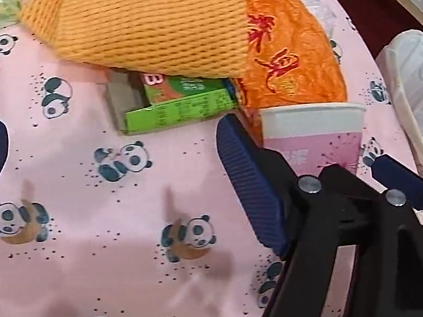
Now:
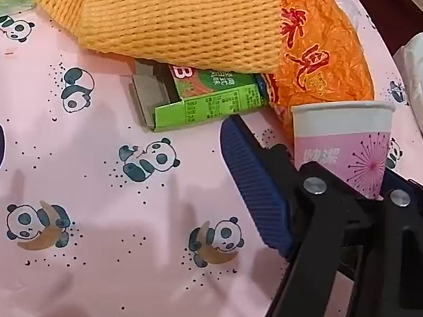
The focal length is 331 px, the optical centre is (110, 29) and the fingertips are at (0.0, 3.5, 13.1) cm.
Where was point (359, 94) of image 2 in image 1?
[331, 95]
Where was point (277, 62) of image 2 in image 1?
[245, 67]
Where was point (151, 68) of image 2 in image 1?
[126, 76]
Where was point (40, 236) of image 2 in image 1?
[22, 231]
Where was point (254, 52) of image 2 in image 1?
[221, 58]
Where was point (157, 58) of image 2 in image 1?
[127, 66]
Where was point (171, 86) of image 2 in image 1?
[142, 92]
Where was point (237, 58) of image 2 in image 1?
[205, 64]
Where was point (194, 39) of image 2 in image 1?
[162, 48]
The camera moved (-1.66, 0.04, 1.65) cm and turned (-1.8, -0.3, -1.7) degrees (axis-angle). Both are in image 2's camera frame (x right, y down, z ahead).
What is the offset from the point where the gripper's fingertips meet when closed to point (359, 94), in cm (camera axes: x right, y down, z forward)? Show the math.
Match in image 1: (331, 95)
Lens distortion: too large to triangulate
Estimated depth ≈ 18.5 cm
Right of the camera ≈ 18.0 cm
Down from the camera ≈ 4.7 cm
From the fingertips = (right, down, depth) - fingertips = (18.0, 4.7, 18.5) - (0.0, 3.5, 13.1) = (18.0, 1.2, 5.4) cm
Between the fingers? no
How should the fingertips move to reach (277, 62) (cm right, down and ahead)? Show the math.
Match in image 1: (245, 67)
Lens distortion: too large to triangulate
Estimated depth ≈ 19.3 cm
Right of the camera ≈ 10.8 cm
Down from the camera ≈ 2.1 cm
From the fingertips = (right, down, depth) - fingertips = (10.8, 2.1, 19.3) - (0.0, 3.5, 13.1) = (10.8, -1.4, 6.2) cm
Between the fingers? no
